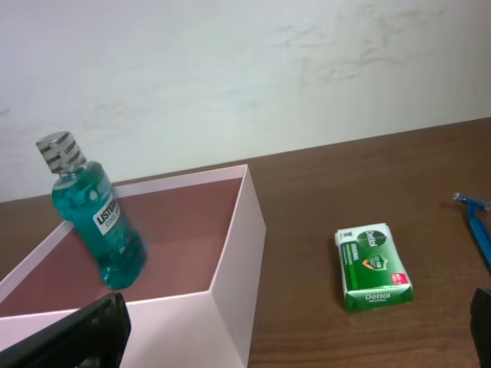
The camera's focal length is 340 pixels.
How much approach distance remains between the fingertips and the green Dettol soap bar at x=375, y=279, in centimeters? Roughly 15.8 centimetres
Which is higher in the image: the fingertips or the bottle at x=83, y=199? The bottle at x=83, y=199
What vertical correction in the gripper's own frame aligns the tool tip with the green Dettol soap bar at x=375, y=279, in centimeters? 12.1 centimetres down
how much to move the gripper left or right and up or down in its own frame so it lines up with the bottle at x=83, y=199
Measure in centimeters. 20.3 centimetres left, 7.7 centimetres down
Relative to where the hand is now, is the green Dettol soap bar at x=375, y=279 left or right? Right
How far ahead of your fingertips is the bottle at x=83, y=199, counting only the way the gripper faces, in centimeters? Roughly 22.0 centimetres
